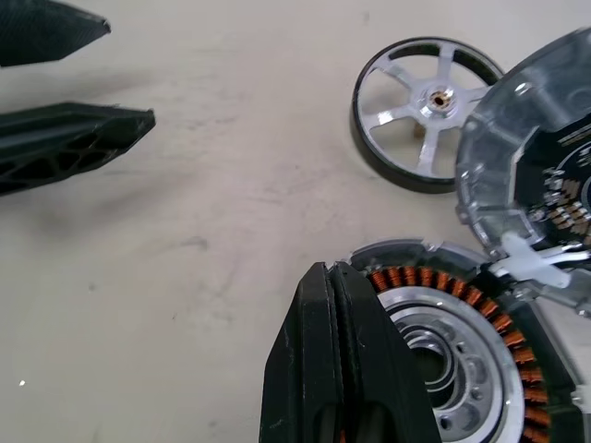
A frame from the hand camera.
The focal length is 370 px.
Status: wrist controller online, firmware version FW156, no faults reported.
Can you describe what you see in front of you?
Black gripper fingers are over a pale, marked surface holding a spoked metal wheel, a ring of copper coils around a silver hub, and a grey housing with a circuit board.
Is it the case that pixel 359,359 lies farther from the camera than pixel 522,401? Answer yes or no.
no
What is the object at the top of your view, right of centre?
A silver spoked wheel with a black rim
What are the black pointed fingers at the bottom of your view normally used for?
Gripping and picking up objects
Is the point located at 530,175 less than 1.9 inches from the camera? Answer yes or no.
no
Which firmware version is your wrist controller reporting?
My wrist controller is reporting firmware version FW156.
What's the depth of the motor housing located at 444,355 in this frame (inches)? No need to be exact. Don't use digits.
four inches
